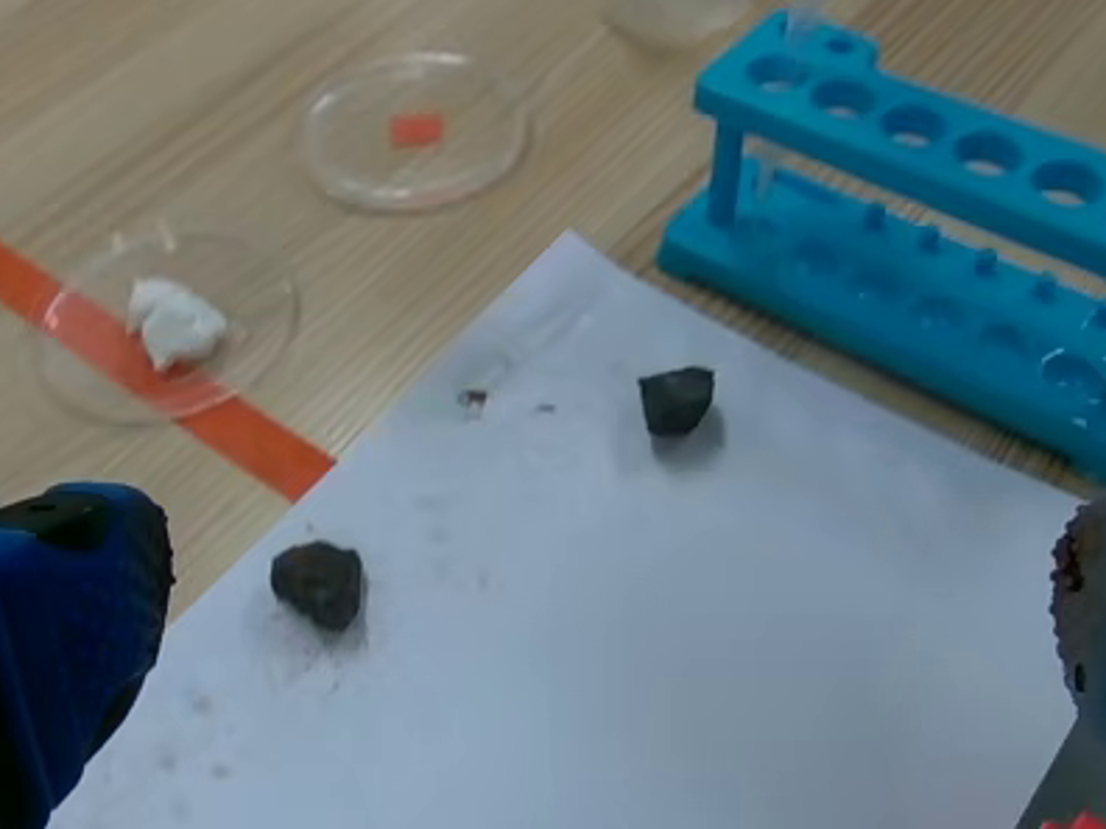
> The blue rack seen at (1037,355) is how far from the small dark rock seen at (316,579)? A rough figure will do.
roughly 22 cm
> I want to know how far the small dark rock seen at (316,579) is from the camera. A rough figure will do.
Close to 30 cm.
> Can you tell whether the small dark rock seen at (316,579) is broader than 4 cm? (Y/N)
N
